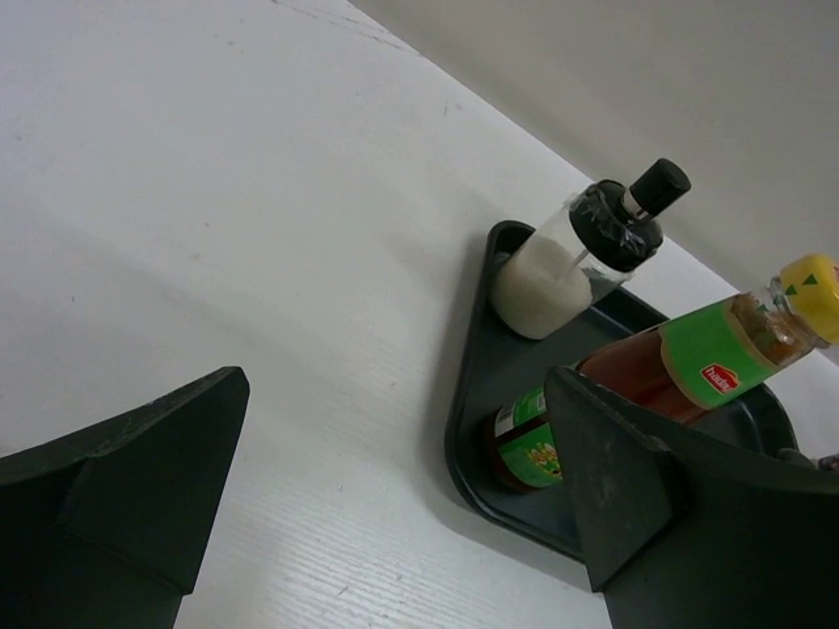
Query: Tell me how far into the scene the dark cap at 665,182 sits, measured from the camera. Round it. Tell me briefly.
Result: The dark cap at 665,182 has a depth from the camera of 28 cm.
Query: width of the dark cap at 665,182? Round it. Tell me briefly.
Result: To fit around the dark cap at 665,182, the fingers should spread 3 cm.
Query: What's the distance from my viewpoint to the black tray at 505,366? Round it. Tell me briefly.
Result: The camera is separated from the black tray at 505,366 by 35 cm.
